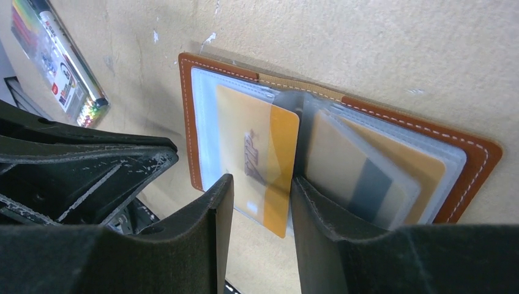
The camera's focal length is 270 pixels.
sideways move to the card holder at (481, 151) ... right 8 centimetres
